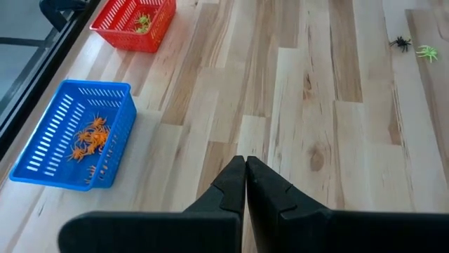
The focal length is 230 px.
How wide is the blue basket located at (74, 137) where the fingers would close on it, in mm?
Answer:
Approx. 118 mm.
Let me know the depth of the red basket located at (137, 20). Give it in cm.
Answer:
Approx. 46.5 cm.
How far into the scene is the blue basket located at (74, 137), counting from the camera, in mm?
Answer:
Approx. 352 mm.
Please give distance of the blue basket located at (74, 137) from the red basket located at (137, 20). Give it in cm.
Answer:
Approx. 26.7 cm.
